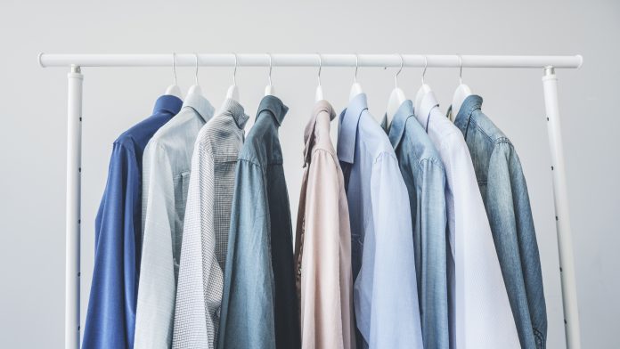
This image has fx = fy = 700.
**Say which is more distant from the camera: the white plastic hanger at 395,96 or point 240,205. Tell me briefly.**
My answer is the white plastic hanger at 395,96.

**How long would a straight line from the shirt collar at 350,127 to the shirt sleeve at 517,243 be? Tell me briefly.**
Around 0.53 meters, point to point.

**Tell me the distance from the camera to the shirt collar at 350,127. Tell me briefly.**
1.90 meters.

**how far away is point 472,201 from the white plastic hanger at 395,96
Tell me briefly.**
Somewhere around 0.46 meters.

**Give the 3D distance separating point 235,254 and point 372,131. Tell me briefly.**
Approximately 0.47 meters.

**please estimate depth for the shirt sleeve at 517,243
Tell me briefly.**
It's about 1.73 meters away.

**How far into the scene is point 472,201, counting from the camera? Tell me briefly.**
Around 1.66 meters.

**Let me know the depth of point 235,254. Tell me briefly.**
The depth is 1.62 meters.

